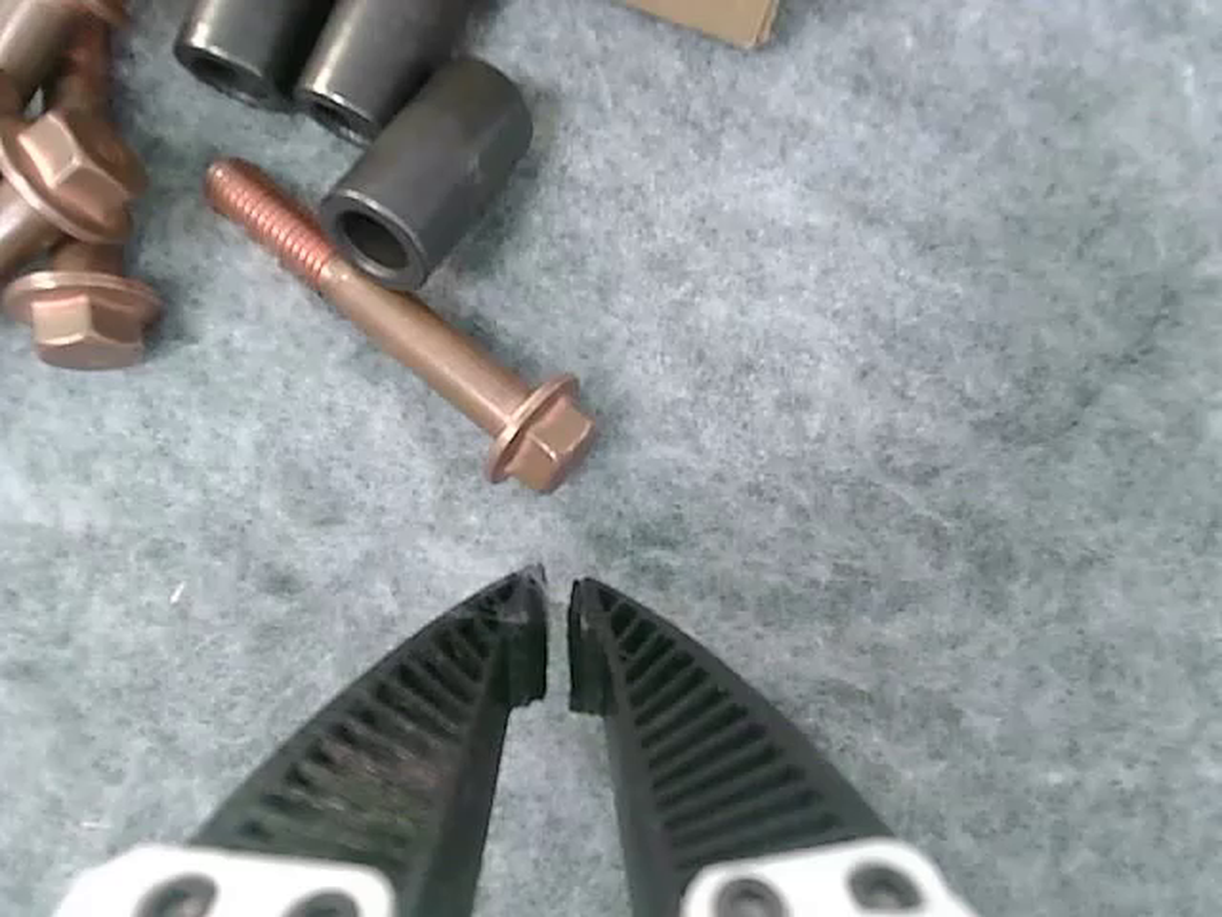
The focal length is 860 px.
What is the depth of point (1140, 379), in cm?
14.3
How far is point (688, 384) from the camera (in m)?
0.142
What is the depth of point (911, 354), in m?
0.143
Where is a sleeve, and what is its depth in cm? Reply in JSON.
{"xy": [424, 170], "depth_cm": 12.4}
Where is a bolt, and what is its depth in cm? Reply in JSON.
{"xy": [411, 344], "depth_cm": 13.2}
